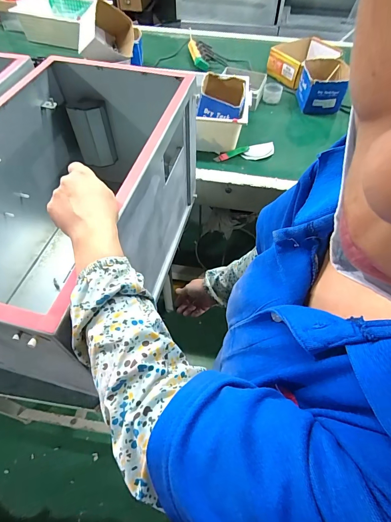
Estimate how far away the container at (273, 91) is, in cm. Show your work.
Edge pixels: (272, 81), (272, 105)
Physical span: about 8.6 cm
Span in pixels = 105 - 81 = 24 px
Focal length: about 310 px
Depth = focal length * physical span / span in pixels = 310 * 8.6 / 24 = 111.1 cm
